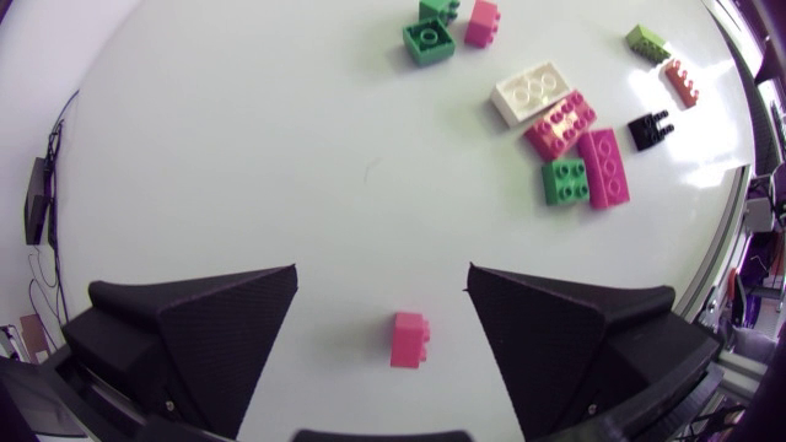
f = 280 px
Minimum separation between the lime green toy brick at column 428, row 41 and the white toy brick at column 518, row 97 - 4.3 cm
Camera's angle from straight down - 3°
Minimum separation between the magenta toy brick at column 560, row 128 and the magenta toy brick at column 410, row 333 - 14.2 cm
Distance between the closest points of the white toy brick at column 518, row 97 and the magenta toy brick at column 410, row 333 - 14.7 cm
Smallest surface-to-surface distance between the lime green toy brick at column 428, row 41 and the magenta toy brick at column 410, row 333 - 18.5 cm
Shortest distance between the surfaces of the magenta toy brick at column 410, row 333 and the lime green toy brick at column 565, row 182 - 12.1 cm
